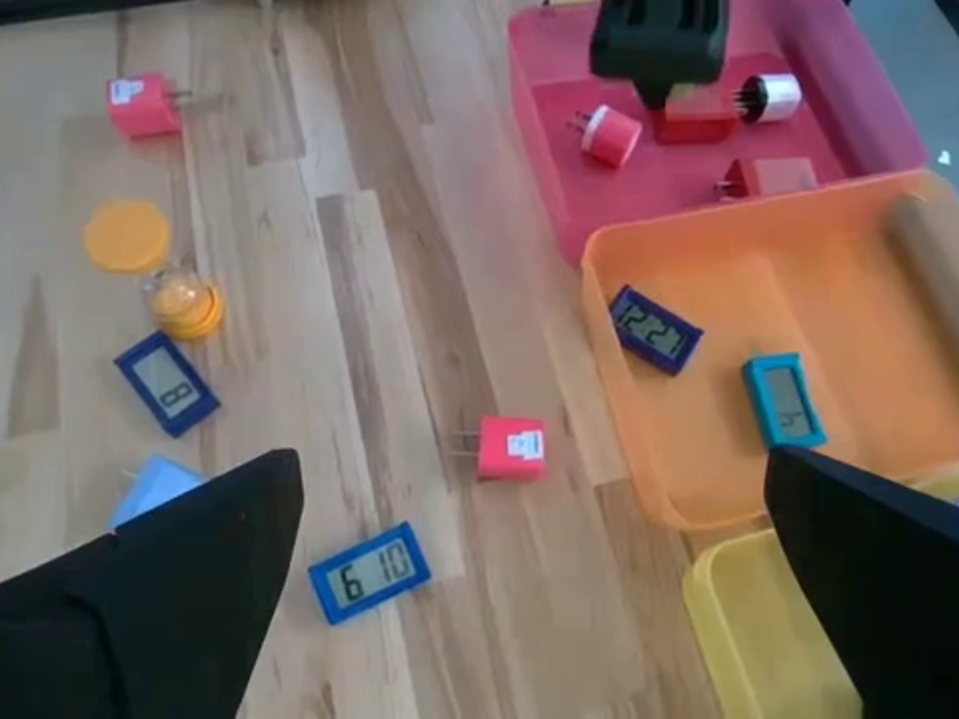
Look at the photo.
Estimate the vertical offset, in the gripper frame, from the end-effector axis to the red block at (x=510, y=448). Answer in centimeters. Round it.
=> Down 12 cm
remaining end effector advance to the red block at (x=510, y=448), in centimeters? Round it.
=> 24 cm
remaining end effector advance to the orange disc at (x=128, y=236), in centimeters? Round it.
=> 25 cm
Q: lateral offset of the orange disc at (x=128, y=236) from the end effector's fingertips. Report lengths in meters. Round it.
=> Left 0.20 m
